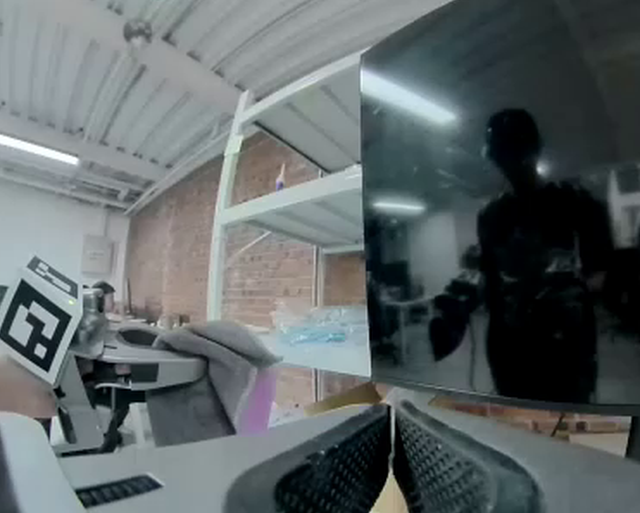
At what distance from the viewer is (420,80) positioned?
403 mm

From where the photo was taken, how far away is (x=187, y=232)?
7.968 feet

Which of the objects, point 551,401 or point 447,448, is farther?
point 551,401

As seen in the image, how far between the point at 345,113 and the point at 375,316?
813mm

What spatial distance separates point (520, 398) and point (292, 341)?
516 mm

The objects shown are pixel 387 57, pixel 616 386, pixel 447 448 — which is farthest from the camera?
pixel 387 57

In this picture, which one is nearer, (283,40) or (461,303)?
(461,303)

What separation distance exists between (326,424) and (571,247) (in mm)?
336

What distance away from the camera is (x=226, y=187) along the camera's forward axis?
96.9 centimetres

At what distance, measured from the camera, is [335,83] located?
796 millimetres

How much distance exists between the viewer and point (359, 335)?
23.38 inches

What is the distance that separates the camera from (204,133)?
2.515m

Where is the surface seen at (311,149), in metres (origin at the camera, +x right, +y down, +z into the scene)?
(-0.053, -0.494, 1.201)

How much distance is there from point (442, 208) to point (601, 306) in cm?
25.9

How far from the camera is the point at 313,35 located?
1.520 metres

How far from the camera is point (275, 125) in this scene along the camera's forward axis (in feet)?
3.404

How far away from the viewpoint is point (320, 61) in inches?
67.05

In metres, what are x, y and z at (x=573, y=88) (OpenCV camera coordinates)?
(0.313, -0.236, 0.210)

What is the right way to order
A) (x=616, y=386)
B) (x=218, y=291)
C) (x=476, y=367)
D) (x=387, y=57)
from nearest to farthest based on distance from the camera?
(x=616, y=386) < (x=476, y=367) < (x=387, y=57) < (x=218, y=291)

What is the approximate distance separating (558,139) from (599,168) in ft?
0.220

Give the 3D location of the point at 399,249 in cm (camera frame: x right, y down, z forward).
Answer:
(13.0, -1.2, 42.0)

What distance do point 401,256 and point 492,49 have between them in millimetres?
379

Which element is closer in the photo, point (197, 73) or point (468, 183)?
point (468, 183)
